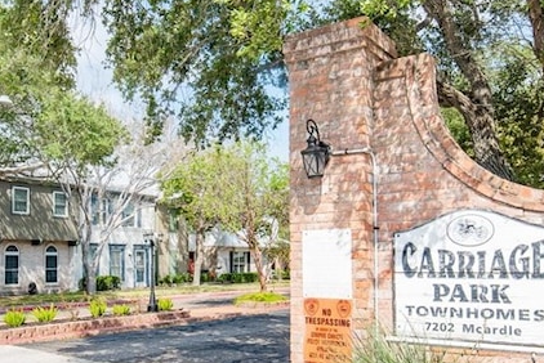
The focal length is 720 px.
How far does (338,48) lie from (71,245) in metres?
31.0

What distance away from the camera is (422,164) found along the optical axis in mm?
6998

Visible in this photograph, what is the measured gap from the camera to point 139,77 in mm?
10966

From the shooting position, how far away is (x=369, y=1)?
21.9 ft

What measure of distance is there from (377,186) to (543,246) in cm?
157

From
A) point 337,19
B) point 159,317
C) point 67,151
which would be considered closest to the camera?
point 337,19

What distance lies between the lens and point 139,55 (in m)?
10.4

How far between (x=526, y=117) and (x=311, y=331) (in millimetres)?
8108

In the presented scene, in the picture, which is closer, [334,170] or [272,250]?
[334,170]

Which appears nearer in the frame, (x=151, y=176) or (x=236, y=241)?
(x=151, y=176)

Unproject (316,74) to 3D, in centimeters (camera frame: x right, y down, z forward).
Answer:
(43, -110, 737)

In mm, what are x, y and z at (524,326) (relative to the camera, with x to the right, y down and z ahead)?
(2148, 1245, 6500)

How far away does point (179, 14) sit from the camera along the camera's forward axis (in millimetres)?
9649

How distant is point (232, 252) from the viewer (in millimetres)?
50819

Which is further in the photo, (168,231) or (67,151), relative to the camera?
(168,231)

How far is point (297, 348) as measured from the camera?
7.33 metres

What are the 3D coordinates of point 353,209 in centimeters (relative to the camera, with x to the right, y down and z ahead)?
(77, 26, 704)

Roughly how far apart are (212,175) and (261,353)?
17324mm

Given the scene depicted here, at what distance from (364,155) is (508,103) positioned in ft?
23.4

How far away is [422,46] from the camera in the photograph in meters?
10.0

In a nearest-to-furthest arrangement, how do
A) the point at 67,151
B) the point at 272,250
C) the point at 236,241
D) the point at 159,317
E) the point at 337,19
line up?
the point at 337,19 < the point at 159,317 < the point at 67,151 < the point at 272,250 < the point at 236,241

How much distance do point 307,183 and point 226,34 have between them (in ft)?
11.0

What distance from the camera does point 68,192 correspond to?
2831cm
